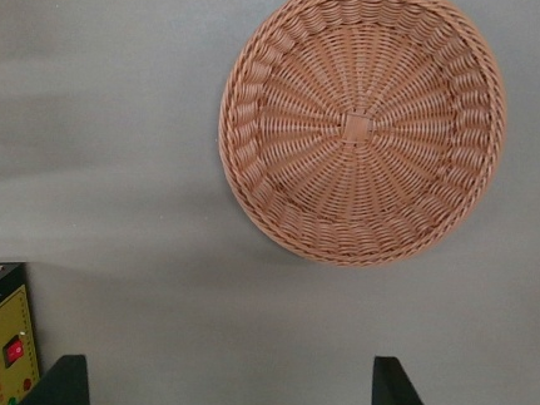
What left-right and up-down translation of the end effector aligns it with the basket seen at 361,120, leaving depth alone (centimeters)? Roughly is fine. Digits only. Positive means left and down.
[-11, -9]
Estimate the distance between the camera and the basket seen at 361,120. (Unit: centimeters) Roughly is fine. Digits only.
53
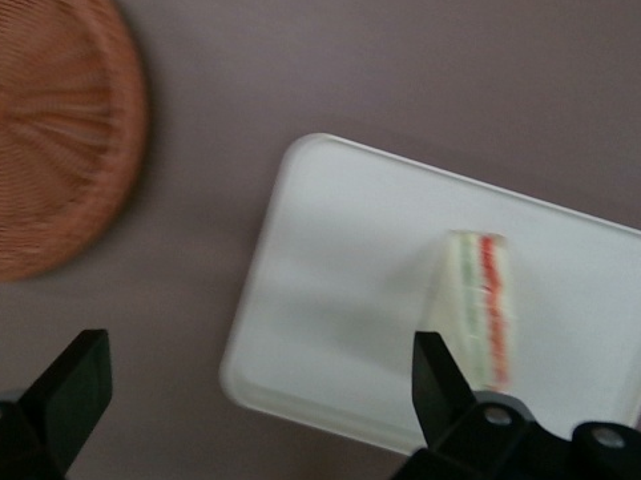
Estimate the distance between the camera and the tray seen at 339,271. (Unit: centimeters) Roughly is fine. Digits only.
47
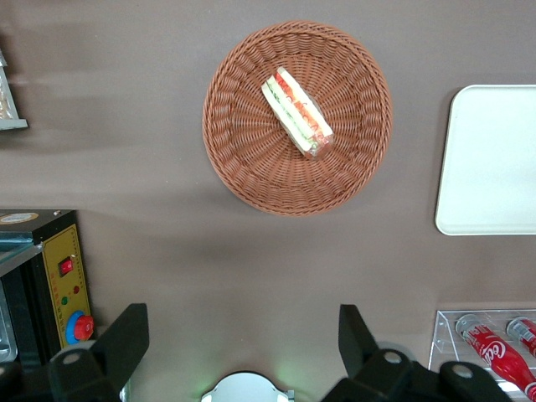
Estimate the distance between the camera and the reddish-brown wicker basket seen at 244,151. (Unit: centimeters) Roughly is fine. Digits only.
55
